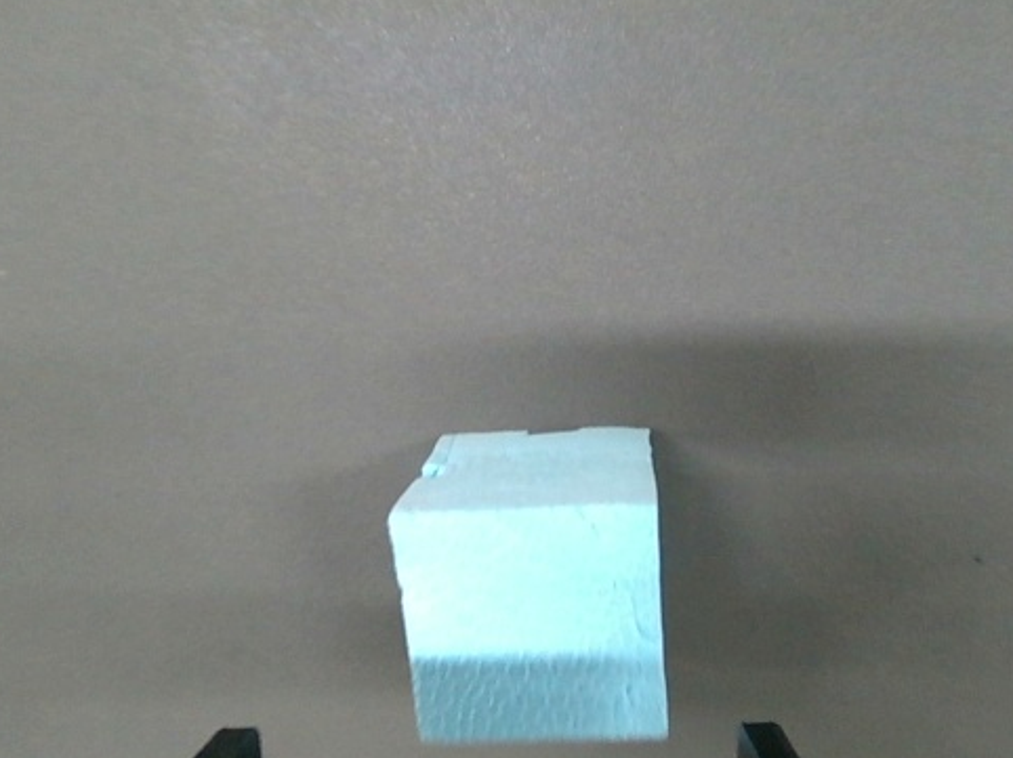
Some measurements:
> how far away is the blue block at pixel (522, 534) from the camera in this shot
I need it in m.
~0.167 m.
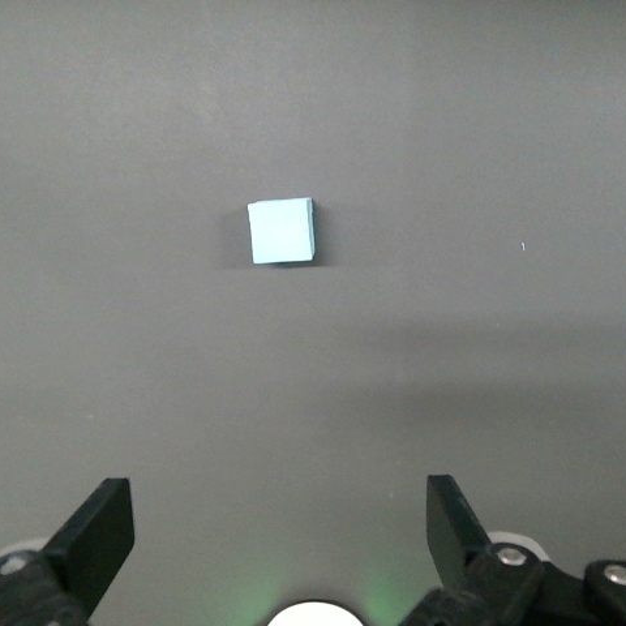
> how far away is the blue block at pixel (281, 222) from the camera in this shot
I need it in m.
~0.505 m.
